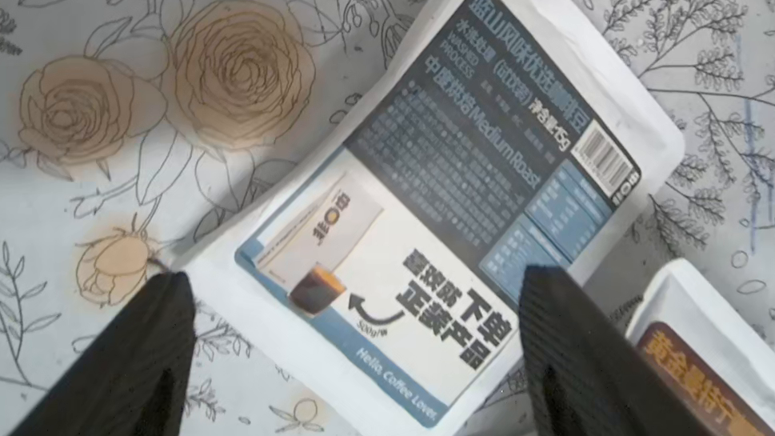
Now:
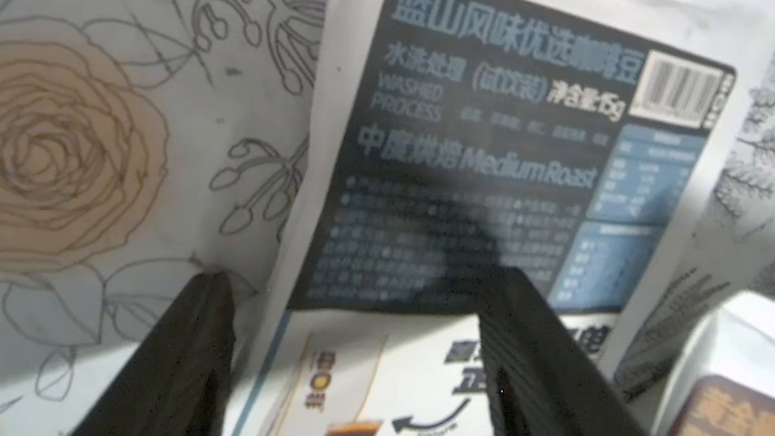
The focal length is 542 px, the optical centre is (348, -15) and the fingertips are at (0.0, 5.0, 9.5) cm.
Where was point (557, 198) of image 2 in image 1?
[512, 181]
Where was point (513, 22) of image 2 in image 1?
[526, 48]
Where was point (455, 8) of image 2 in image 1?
[500, 20]
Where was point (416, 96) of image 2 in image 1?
[463, 56]
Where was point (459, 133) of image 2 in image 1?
[476, 93]
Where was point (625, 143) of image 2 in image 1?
[562, 172]
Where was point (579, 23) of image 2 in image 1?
[559, 74]
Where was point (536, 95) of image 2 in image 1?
[523, 100]
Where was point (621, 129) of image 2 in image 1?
[563, 159]
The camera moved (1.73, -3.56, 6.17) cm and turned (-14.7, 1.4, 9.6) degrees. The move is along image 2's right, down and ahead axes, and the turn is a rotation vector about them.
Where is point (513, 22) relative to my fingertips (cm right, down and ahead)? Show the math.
Match in image 1: (526, 48)
Lens distortion: small
With the camera's turn undone = (526, 48) rotated by (14.7, -1.4, -9.6) degrees = (509, -121)
Parallax in y = -121 − 22 = -143 px
Pixels from centre = -121 − (-15) = -106 px
Depth = (focal length × move down − pixels from centre × move ahead) ÷ parallax = (542 × (-3.56) − (-106) × 6.17) ÷ (-143) = (-1929.52 − (-654.02)) ÷ (-143) = -1275.5 ÷ (-143) = 8.9 cm
Right of the camera = (x − centre x) × depth ÷ focal length = (513 − 348) × 8.9 ÷ 542 = 2.7 cm
Down from the camera = (y − centre y) × depth ÷ focal length = (22 − (-15)) × 8.9 ÷ 542 = 0.6 cm
From the fingertips = (right, down, depth) − fingertips = (2.7, 0.6, 8.9) − (0.0, 5.0, 9.5) = (2.7, -4.4, -0.6) cm
Is that point where the fingertips would close? no
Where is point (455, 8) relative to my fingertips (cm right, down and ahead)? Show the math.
Match in image 1: (500, 20)
Lens distortion: small
With the camera's turn undone = (500, 20) rotated by (14.7, -1.4, -9.6) degrees = (481, -145)
Parallax in y = -145 − 8 = -153 px
Pixels from centre = -145 − (-15) = -130 px
Depth = (focal length × move down − pixels from centre × move ahead) ÷ parallax = (542 × (-3.56) − (-130) × 6.17) ÷ (-153) = (-1929.52 − (-802.1)) ÷ (-153) = -1127.42 ÷ (-153) = 7.4 cm
Right of the camera = (x − centre x) × depth ÷ focal length = (455 − 348) × 7.4 ÷ 542 = 1.5 cm
Down from the camera = (y − centre y) × depth ÷ focal length = (8 − (-15)) × 7.4 ÷ 542 = 0.3 cm
From the fingertips = (right, down, depth) − fingertips = (1.5, 0.3, 7.4) − (0.0, 5.0, 9.5) = (1.5, -4.7, -2.1) cm
Is that point where the fingertips would close? no
